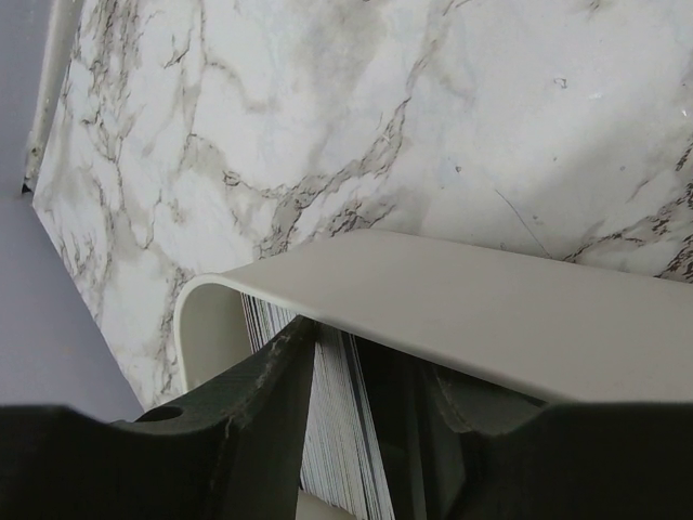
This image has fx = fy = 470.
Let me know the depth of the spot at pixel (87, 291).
41.6 centimeters
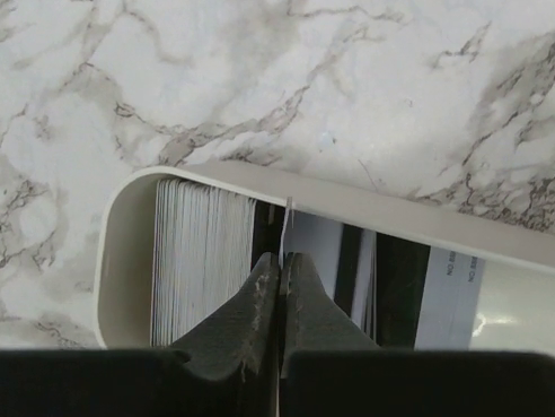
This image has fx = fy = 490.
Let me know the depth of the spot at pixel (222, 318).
9.4 centimeters
